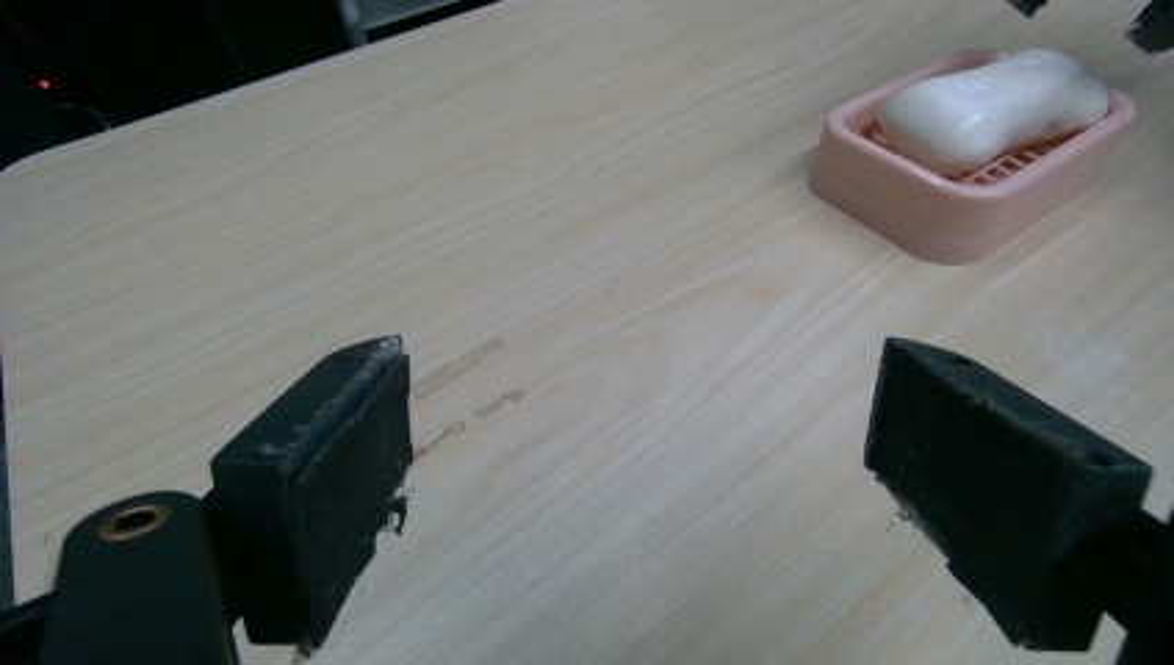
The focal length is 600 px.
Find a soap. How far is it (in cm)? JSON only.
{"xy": [989, 106], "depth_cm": 24.2}
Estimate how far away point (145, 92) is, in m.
1.053
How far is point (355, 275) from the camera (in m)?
0.272
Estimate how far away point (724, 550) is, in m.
0.182
